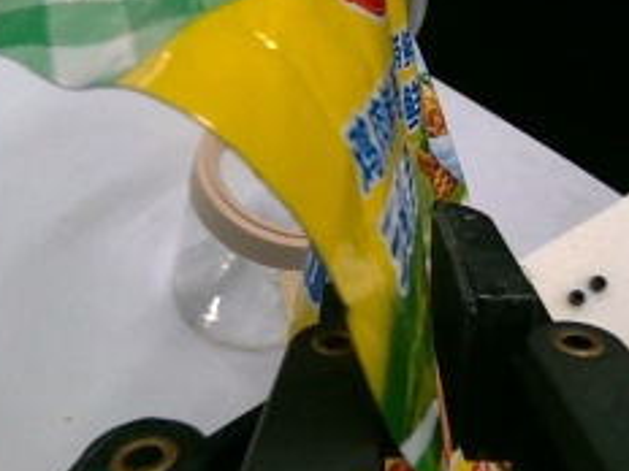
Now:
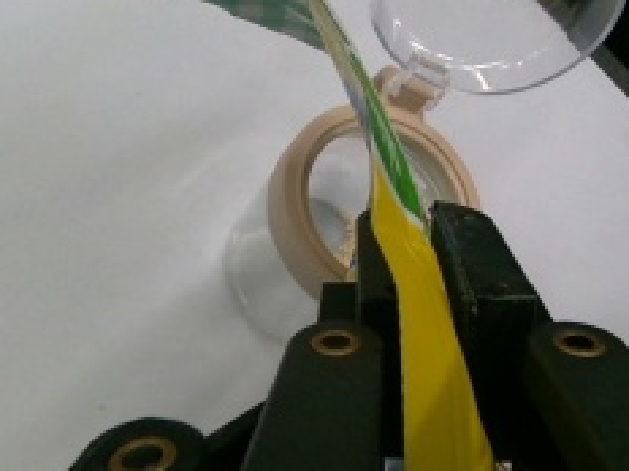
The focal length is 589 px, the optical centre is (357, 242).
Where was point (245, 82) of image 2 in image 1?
[173, 150]
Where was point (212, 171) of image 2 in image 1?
[153, 218]
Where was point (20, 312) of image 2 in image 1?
out of view
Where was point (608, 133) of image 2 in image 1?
[503, 155]
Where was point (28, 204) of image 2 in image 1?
out of view
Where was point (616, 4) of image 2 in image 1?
out of view
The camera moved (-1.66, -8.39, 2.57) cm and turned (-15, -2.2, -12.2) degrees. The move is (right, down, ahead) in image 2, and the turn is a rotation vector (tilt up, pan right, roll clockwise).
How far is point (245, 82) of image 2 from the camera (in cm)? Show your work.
Same point in image 1: (173, 150)
Lens distortion: small
With the camera's turn undone = (173, 150) rotated by (15, 2.2, 12.2) degrees = (225, -54)
Parallax in y = -54 - 82 = -136 px
Pixels from centre = -54 - 242 = -296 px
Depth = (focal length * move down - pixels from centre * move ahead) / parallax = (589 * (-8.39) - (-296) * 2.57) / (-136) = (-4941.71 - (-760.72)) / (-136) = -4180.99 / (-136) = 30.7 cm
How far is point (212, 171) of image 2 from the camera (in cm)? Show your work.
Same point in image 1: (153, 218)
Lens distortion: small
With the camera's turn undone = (153, 218) rotated by (15, 2.2, 12.2) degrees = (194, 17)
Parallax in y = 17 - 171 = -154 px
Pixels from centre = 17 - 242 = -225 px
Depth = (focal length * move down - pixels from centre * move ahead) / parallax = (589 * (-8.39) - (-225) * 2.57) / (-154) = (-4941.71 - (-578.25)) / (-154) = -4363.46 / (-154) = 28.3 cm
